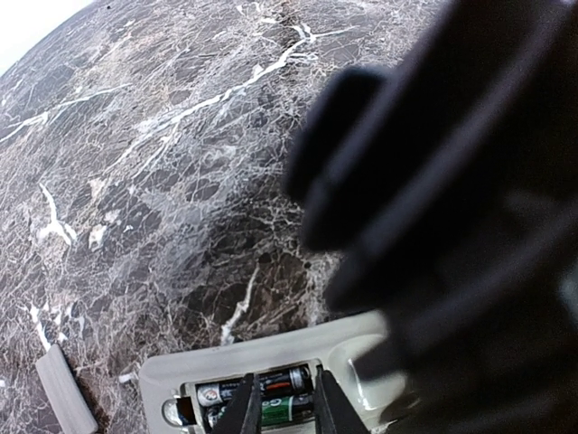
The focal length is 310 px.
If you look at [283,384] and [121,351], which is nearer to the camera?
[283,384]

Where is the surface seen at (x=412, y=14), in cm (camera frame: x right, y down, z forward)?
(12.7, -19.8, 23.8)

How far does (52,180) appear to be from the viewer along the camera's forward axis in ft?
0.599

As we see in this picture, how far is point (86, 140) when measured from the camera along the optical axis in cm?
19.5

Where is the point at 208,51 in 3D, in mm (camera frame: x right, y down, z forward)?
(-60, -136, 224)

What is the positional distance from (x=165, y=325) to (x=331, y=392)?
0.094m

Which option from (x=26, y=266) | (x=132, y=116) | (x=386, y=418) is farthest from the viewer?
(x=132, y=116)

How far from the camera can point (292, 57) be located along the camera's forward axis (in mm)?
212

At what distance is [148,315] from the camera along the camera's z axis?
14.1 cm

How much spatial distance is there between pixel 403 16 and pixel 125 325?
0.328m

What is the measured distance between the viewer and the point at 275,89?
0.197 metres

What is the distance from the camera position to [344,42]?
0.217 m

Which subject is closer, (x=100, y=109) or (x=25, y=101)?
(x=100, y=109)

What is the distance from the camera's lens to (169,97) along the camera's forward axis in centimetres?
20.4

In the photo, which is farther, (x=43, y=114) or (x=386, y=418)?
(x=43, y=114)

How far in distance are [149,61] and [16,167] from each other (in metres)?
0.148

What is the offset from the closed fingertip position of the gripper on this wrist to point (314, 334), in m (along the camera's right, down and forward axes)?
(0.011, -0.009, 0.022)

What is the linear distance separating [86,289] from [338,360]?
0.137 meters

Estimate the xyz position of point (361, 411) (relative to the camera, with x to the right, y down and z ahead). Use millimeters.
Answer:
(31, 74, 100)

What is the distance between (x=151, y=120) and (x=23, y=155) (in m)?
0.132

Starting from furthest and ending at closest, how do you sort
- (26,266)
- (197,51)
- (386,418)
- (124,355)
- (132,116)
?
(197,51) > (132,116) > (26,266) > (124,355) > (386,418)

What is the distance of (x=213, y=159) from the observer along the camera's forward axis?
0.577 feet

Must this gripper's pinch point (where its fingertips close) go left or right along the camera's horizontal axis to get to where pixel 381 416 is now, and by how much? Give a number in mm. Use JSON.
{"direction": "right", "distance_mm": 37}

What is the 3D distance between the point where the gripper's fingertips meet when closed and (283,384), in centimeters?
1.4

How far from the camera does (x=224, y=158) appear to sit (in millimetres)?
176

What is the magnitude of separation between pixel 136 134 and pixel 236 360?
0.523 feet

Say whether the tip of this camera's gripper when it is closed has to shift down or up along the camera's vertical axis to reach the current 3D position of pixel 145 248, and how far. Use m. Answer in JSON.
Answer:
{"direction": "up", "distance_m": 0.038}
